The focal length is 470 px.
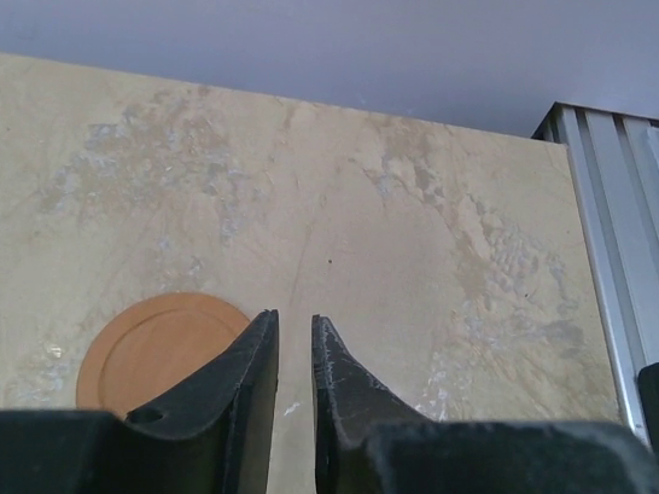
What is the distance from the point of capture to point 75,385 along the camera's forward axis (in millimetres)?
221

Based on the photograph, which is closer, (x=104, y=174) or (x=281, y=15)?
(x=104, y=174)

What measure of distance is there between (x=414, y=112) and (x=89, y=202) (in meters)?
0.24

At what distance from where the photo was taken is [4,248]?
25.1 cm

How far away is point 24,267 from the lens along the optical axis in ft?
0.81

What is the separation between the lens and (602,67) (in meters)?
0.33

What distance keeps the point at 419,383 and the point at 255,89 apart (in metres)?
0.24

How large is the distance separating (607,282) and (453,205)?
4.07 inches

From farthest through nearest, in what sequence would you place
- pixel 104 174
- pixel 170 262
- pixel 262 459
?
pixel 104 174 → pixel 170 262 → pixel 262 459

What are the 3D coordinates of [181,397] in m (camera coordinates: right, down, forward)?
(-0.026, 0.027, 0.083)

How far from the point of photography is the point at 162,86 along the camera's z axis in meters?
0.33

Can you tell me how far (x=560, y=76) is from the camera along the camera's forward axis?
0.34 m

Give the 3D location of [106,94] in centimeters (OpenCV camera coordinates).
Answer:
(-15.1, -10.3, 31.4)

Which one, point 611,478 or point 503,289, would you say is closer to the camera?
point 611,478

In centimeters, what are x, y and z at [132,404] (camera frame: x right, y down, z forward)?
(-9.3, 7.4, 21.8)

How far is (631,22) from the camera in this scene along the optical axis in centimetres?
30.0

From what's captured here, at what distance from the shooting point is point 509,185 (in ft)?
1.05

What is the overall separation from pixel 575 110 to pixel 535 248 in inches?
5.38

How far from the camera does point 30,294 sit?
0.24 m

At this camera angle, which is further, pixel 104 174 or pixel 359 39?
pixel 359 39

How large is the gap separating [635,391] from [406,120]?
0.22 metres

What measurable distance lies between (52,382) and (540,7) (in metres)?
0.35

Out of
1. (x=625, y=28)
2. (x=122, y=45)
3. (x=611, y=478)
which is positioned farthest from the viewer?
(x=122, y=45)
